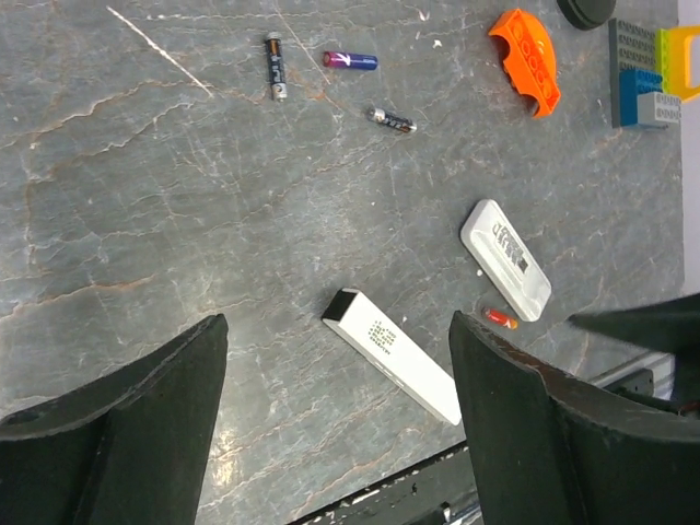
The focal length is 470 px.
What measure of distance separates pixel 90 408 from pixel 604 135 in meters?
0.62

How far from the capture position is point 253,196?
12.03 inches

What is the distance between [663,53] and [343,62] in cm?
51.2

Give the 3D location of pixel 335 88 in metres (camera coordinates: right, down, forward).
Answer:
(-0.011, -0.126, 0.341)

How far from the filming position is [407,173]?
38.2cm

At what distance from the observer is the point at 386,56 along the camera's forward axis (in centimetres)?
36.7

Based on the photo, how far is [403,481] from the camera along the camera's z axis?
0.39 metres

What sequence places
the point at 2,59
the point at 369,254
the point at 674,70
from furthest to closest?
1. the point at 674,70
2. the point at 369,254
3. the point at 2,59

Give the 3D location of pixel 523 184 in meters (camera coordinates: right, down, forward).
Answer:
(0.173, -0.078, 0.471)

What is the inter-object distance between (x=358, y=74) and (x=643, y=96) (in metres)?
0.39

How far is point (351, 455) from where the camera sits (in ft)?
1.17

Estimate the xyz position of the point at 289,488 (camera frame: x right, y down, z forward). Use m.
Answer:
(-0.042, 0.157, 0.325)

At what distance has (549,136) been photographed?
49.7 cm

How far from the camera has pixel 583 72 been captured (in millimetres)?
532

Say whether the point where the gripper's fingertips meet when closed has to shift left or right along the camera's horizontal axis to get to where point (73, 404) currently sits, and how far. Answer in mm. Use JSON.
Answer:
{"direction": "left", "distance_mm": 43}

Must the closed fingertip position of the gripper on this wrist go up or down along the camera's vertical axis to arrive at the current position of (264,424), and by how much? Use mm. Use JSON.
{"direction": "down", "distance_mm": 89}

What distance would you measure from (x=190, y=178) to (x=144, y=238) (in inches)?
1.78

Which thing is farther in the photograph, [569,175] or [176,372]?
[569,175]

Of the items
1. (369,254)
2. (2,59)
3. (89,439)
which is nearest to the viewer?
(89,439)

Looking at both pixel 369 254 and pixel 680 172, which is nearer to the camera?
pixel 369 254

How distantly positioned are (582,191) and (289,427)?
0.42m

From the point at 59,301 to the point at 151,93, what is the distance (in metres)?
0.13

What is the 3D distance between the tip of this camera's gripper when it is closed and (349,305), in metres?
0.17

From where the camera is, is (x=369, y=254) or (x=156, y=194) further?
(x=369, y=254)

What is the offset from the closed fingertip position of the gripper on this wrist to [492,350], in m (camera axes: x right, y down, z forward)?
(0.036, 0.000, -0.041)

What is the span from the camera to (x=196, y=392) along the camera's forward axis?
11.4cm

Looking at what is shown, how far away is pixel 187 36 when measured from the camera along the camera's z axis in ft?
0.92
